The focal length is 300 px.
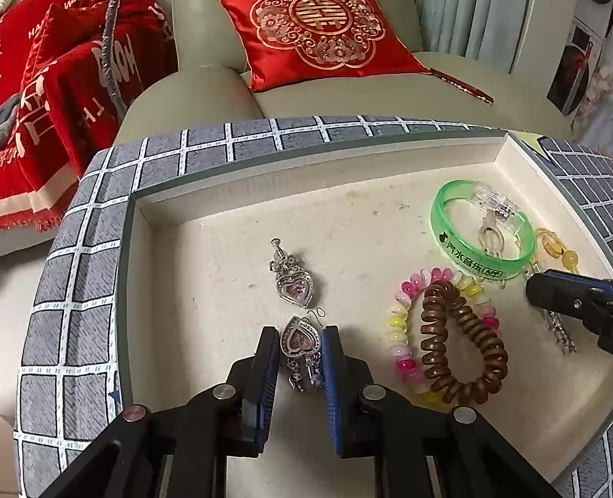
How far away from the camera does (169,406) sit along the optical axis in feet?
0.35

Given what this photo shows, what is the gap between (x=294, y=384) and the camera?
116 millimetres

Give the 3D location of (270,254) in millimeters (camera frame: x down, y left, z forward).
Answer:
(3, 19, 158)

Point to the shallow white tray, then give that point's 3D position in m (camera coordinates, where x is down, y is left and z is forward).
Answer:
(183,229), at (-0.012, 0.074, 0.168)

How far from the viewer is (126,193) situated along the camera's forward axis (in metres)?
0.20

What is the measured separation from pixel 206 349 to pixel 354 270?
84 mm

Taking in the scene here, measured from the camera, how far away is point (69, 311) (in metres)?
0.14

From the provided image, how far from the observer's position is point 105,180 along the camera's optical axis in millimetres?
203

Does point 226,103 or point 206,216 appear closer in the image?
point 206,216

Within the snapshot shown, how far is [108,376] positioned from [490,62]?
3.586 feet

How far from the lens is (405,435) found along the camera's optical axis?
0.06m

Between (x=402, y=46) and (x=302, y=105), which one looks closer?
(x=302, y=105)

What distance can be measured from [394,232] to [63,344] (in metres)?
0.21

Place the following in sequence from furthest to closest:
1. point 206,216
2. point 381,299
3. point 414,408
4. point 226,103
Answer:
1. point 226,103
2. point 206,216
3. point 381,299
4. point 414,408

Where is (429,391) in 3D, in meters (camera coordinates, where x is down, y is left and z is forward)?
(0.060, -0.053, 0.108)

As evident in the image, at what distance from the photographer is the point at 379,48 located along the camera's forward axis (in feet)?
1.80

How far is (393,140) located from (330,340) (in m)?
0.14

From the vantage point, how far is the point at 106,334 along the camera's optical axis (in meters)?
0.13
